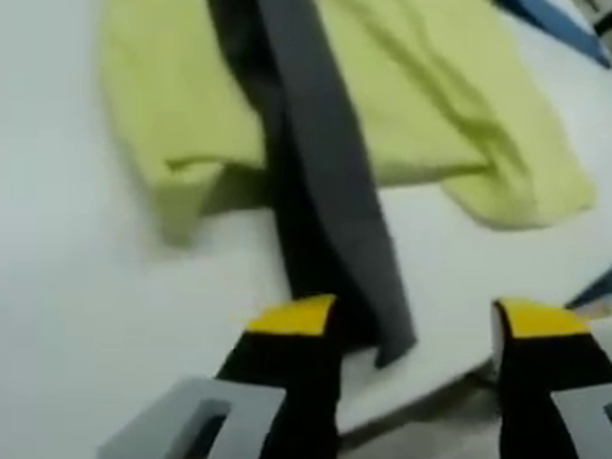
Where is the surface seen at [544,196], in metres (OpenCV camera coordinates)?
(0.160, -0.017, 0.213)

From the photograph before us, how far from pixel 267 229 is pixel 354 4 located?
163 millimetres

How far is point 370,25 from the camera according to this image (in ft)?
0.693

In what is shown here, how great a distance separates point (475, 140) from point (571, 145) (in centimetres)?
13.5

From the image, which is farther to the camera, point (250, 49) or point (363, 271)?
point (250, 49)

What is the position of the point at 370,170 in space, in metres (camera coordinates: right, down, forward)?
(0.028, -0.026, 0.160)

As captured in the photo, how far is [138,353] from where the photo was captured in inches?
4.84

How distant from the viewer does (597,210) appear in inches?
9.21

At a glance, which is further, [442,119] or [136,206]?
[442,119]

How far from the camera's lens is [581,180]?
23.8cm

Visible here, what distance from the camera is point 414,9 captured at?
23.1 centimetres

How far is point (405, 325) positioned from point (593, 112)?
0.347 m

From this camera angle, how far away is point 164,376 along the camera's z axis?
123 mm

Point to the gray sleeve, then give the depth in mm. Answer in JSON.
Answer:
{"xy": [323, 128], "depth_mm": 150}

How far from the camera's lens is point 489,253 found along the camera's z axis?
0.609ft

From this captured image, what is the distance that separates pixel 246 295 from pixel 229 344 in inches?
0.82

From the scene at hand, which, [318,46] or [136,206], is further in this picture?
[318,46]

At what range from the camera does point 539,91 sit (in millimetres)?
261
